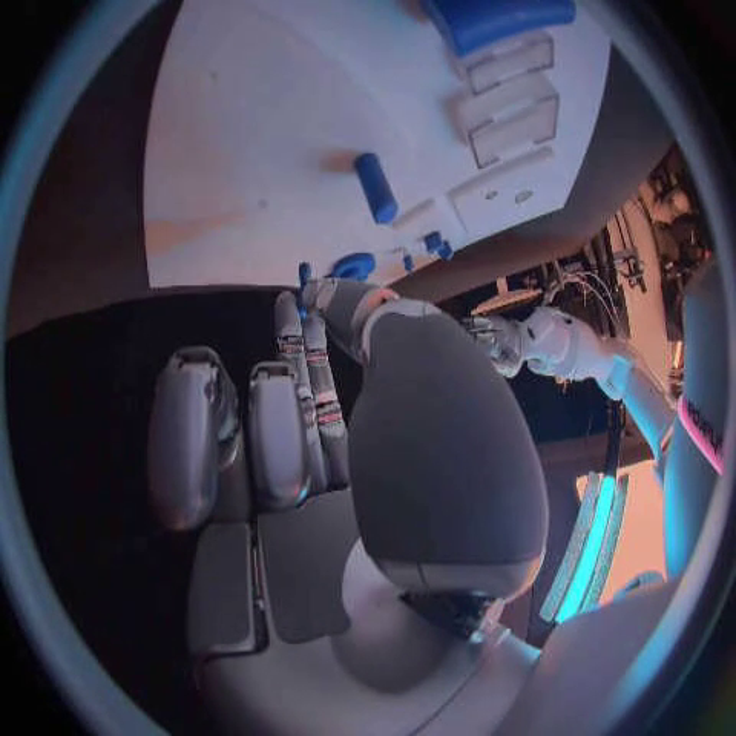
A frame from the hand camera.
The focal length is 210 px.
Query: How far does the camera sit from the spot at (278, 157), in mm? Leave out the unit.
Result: 89
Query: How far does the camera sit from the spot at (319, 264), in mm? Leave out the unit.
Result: 247
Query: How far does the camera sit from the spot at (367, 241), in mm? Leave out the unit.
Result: 227
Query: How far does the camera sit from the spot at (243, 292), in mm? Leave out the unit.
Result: 246
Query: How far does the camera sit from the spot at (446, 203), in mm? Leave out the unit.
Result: 179
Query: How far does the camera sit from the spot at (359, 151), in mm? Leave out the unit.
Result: 104
